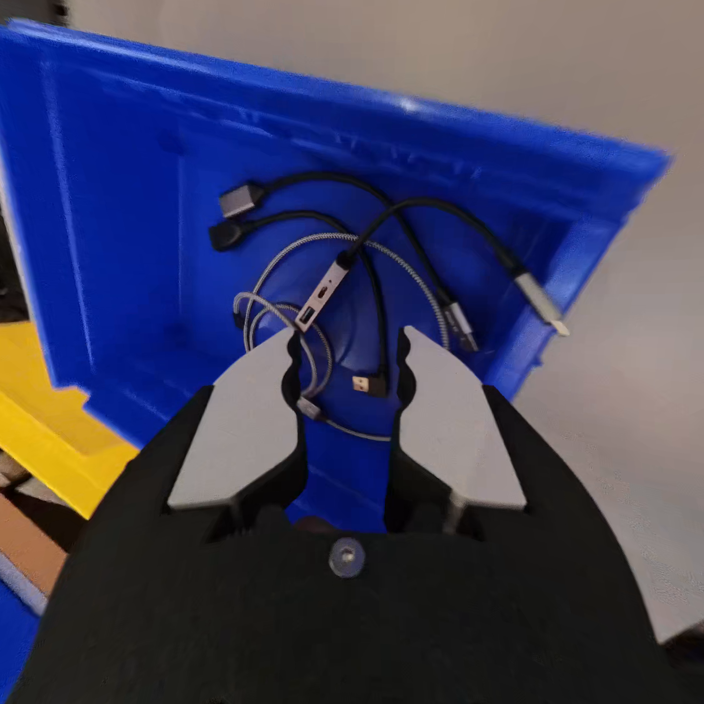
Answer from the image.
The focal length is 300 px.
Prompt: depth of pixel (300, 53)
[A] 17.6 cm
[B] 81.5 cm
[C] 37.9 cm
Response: A

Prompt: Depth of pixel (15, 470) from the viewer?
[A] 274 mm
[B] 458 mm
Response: B

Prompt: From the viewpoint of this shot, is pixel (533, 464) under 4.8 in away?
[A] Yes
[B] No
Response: A

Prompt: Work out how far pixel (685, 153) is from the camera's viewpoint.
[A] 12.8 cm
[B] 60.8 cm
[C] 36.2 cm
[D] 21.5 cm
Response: A

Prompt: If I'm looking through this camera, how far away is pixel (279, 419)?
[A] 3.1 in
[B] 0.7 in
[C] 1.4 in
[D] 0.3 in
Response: A

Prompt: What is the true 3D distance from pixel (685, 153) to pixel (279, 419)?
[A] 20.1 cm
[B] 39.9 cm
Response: A

